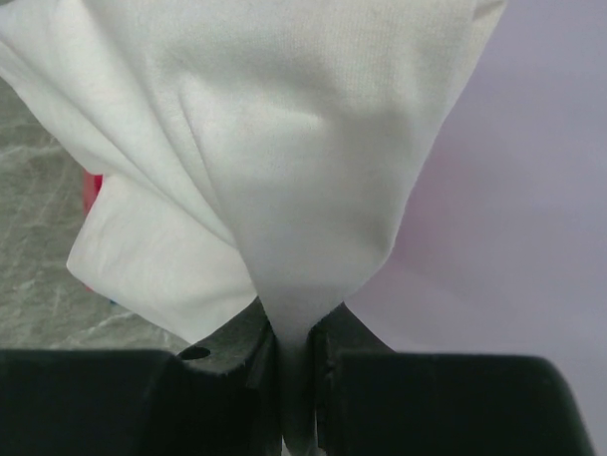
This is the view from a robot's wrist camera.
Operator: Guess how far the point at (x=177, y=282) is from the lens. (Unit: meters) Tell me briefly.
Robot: Close to 0.197 m.
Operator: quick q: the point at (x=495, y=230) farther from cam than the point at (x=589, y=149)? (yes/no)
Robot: Yes
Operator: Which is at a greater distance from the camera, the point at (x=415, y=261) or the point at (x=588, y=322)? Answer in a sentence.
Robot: I'd go with the point at (x=415, y=261).
